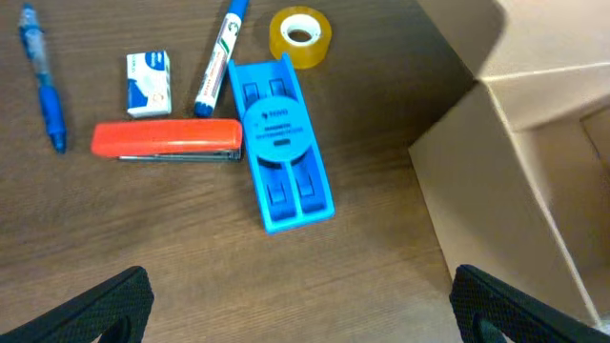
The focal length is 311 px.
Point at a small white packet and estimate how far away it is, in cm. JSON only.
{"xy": [149, 83], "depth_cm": 24.2}
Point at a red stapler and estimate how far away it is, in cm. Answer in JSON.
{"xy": [168, 140], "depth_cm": 21.1}
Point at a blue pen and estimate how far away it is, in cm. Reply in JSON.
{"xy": [42, 90], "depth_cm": 23.6}
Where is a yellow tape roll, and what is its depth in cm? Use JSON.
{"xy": [300, 35], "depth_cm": 29.3}
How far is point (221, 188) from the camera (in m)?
0.242
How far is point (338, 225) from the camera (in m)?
0.245
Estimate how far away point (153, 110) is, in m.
0.240
